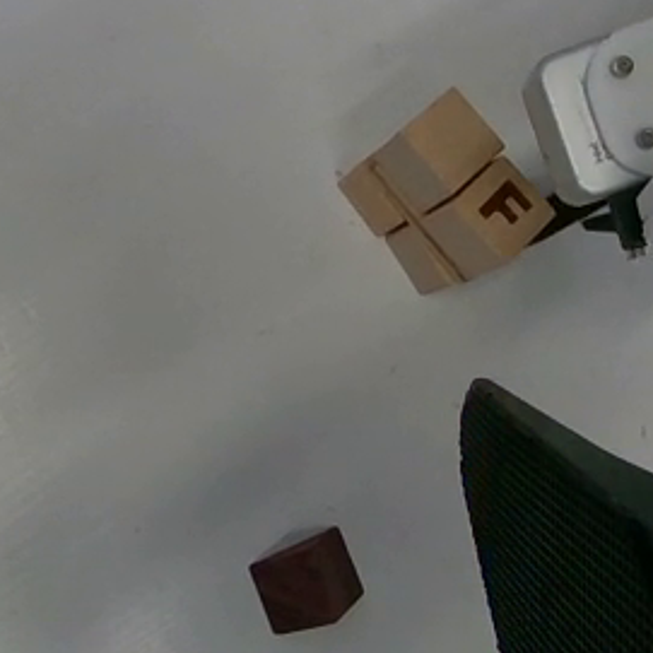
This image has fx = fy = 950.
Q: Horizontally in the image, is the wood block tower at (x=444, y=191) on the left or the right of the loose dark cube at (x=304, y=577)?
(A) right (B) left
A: (A) right
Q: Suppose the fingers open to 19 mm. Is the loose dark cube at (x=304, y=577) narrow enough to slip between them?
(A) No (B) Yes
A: (A) No
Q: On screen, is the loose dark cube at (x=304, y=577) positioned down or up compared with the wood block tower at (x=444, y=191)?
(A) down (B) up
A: (A) down
